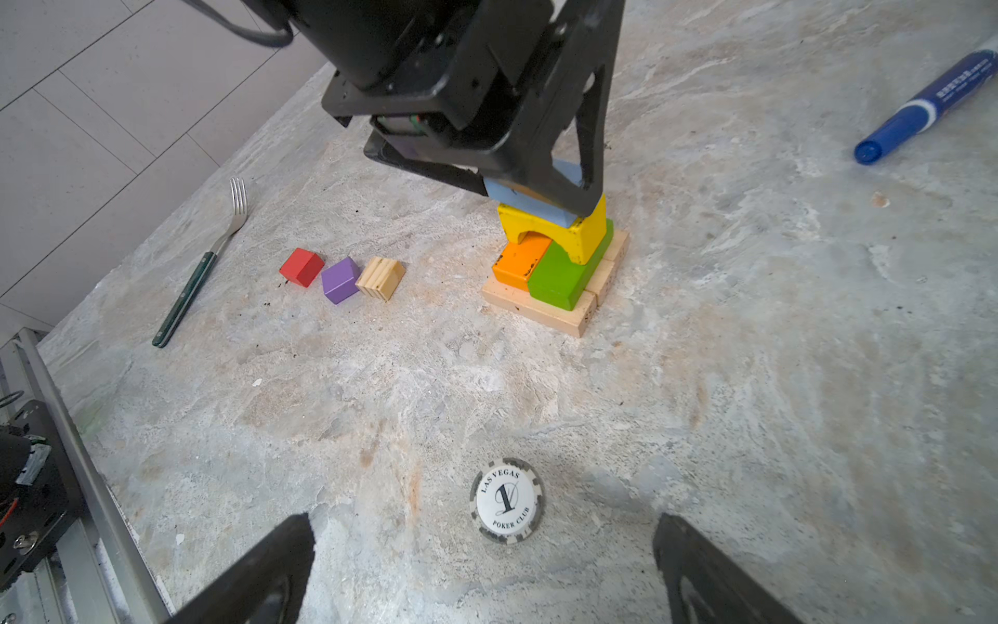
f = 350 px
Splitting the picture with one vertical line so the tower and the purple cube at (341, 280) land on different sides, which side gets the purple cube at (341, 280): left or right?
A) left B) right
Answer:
A
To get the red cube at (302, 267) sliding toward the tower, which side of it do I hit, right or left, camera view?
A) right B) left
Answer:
B
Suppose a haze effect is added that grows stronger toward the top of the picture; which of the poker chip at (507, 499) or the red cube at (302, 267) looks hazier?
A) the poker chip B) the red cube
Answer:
B
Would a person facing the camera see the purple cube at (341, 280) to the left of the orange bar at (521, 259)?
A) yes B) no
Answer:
B
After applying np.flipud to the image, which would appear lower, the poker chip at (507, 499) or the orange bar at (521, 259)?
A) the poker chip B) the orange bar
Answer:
B
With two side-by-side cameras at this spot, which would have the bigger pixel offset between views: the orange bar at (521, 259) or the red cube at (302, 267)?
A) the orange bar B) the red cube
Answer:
A
